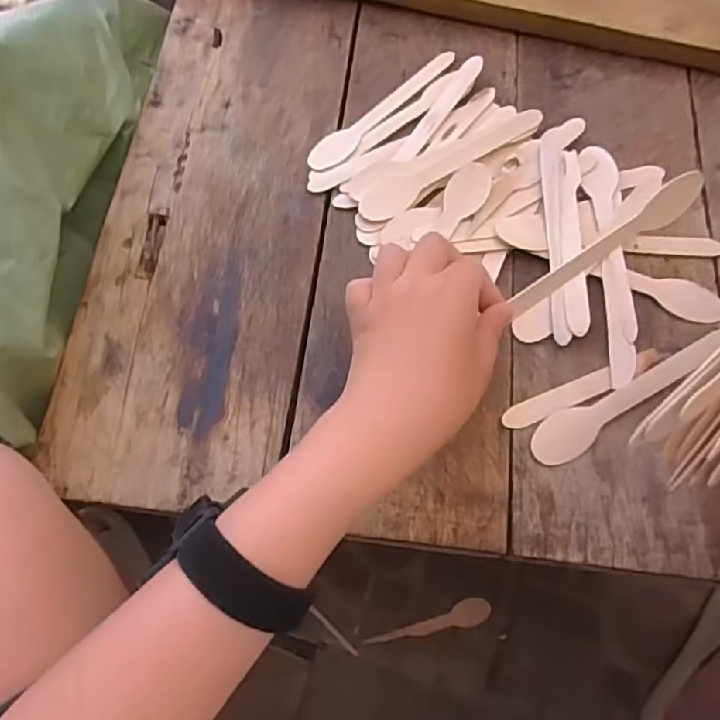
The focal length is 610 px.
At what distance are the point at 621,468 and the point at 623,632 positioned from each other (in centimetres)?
43.9

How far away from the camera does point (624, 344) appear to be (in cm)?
39.4

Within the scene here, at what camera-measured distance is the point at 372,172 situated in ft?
1.478

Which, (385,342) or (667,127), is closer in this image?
(385,342)

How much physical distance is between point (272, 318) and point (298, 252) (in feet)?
0.178

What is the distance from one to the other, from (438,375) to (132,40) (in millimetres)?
439

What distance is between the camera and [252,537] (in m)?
0.270

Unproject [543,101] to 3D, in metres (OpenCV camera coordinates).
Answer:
(0.144, -0.203, 0.481)

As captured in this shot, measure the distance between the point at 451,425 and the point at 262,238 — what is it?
0.214m

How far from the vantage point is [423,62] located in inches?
19.74

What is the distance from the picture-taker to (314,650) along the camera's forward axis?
0.679 metres

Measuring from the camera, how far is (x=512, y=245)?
0.424 m

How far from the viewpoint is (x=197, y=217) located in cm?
45.0

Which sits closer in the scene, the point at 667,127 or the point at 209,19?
the point at 667,127

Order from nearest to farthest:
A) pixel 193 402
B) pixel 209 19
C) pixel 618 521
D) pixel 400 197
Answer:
pixel 618 521, pixel 193 402, pixel 400 197, pixel 209 19

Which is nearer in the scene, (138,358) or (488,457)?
(488,457)

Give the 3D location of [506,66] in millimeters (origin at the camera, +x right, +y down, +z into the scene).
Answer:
(119, -238, 497)

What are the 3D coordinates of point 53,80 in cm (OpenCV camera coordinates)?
(-19.7, -17.9, 39.3)

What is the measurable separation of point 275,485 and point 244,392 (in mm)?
124

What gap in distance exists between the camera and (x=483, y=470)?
1.205 feet

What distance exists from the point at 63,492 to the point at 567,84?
474 millimetres

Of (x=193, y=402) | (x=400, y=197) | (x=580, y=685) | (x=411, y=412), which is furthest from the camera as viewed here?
(x=580, y=685)

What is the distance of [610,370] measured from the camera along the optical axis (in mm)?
388
